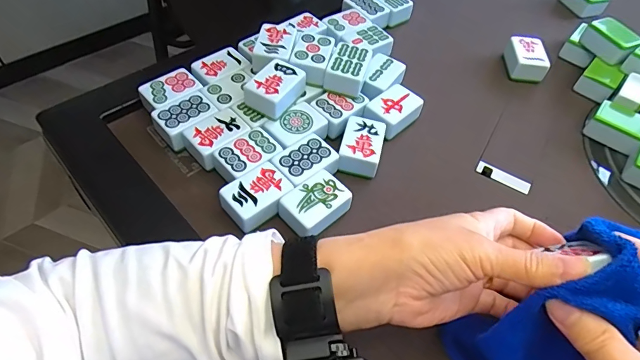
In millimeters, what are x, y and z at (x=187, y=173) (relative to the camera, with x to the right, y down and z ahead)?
(-121, -6, 371)

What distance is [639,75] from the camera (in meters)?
0.439

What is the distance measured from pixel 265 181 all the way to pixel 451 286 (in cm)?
17.5

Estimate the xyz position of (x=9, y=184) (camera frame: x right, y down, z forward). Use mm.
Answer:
(-872, 13, 1146)

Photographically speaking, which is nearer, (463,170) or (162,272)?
(162,272)

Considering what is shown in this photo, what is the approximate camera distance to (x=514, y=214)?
0.284 meters

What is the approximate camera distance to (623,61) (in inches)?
17.94

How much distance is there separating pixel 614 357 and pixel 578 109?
1.096 ft

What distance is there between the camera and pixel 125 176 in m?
0.403

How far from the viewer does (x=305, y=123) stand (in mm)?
384

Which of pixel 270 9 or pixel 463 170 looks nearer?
pixel 463 170

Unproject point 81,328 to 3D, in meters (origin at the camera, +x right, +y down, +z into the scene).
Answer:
(-0.132, 0.082, 0.225)

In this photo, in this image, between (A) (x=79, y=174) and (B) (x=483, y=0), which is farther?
(B) (x=483, y=0)

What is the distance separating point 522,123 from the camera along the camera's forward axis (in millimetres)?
437

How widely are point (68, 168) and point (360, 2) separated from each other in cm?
37.8

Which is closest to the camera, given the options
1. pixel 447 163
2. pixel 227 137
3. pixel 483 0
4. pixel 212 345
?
pixel 212 345

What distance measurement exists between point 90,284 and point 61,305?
0.017 metres

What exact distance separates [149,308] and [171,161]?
180mm

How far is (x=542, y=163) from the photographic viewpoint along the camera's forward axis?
1.330 ft

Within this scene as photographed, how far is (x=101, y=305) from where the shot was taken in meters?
0.230

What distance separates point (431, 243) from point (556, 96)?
344 mm

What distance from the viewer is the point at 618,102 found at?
0.429 m

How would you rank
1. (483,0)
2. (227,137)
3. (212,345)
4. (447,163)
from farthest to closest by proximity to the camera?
(483,0) > (447,163) > (227,137) > (212,345)
